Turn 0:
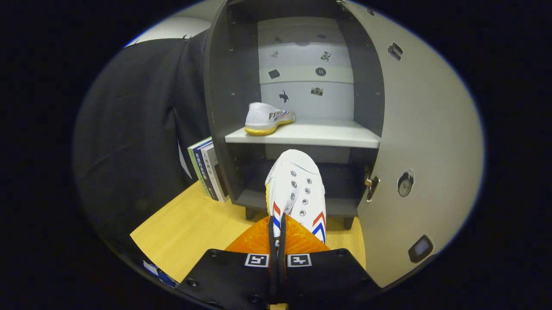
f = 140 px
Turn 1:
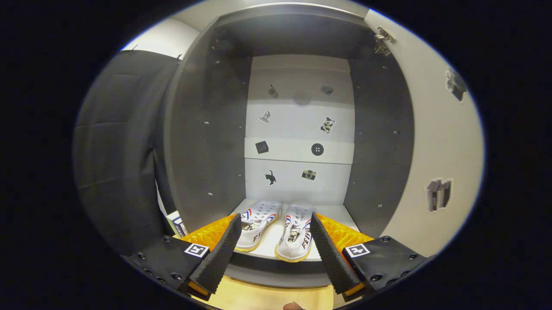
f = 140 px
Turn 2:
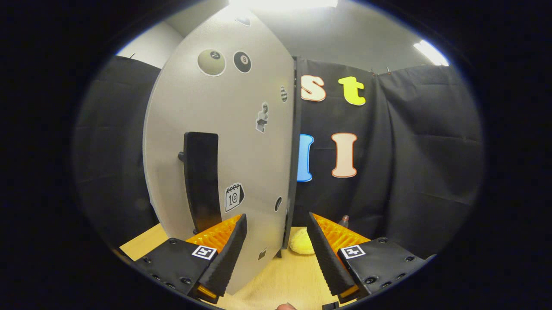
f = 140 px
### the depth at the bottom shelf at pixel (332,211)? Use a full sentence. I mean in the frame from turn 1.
The bottom shelf at pixel (332,211) is at a depth of 38.7cm.

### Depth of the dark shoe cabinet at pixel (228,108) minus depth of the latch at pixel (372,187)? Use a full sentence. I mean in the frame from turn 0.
The dark shoe cabinet at pixel (228,108) sits deeper in the scene than the latch at pixel (372,187), by 7.1cm.

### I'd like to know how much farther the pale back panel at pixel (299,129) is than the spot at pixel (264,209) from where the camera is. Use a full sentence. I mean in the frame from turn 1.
The pale back panel at pixel (299,129) is farther from the camera than the spot at pixel (264,209) by 7.3cm.

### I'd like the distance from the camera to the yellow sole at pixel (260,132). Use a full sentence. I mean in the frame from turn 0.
The camera depth at the yellow sole at pixel (260,132) is 26.8cm.

